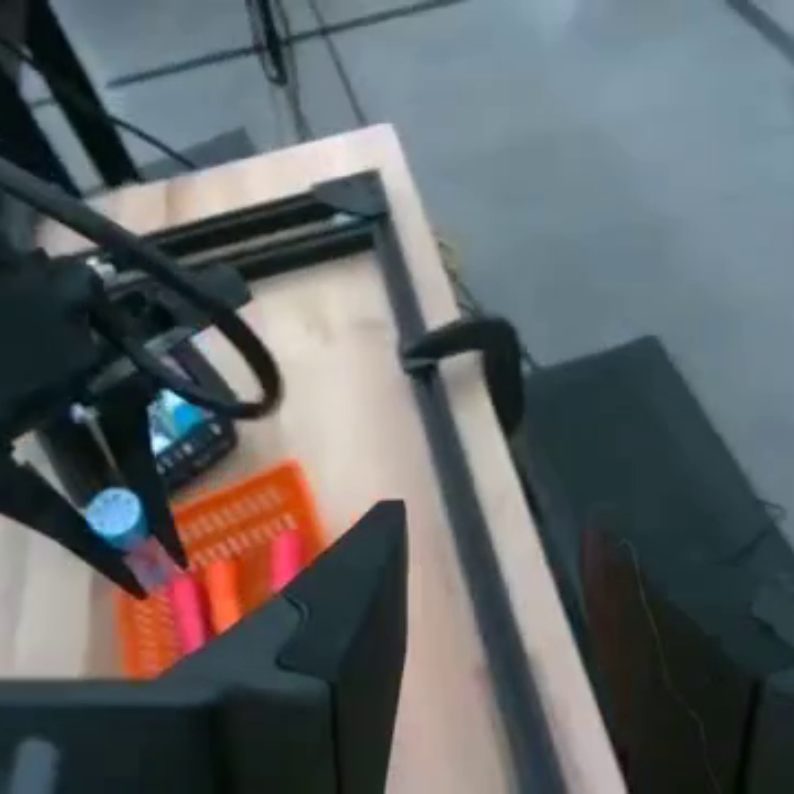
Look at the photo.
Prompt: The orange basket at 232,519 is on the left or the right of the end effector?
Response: left

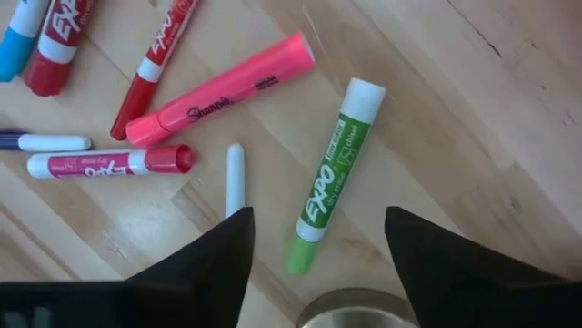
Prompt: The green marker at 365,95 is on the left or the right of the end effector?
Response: right

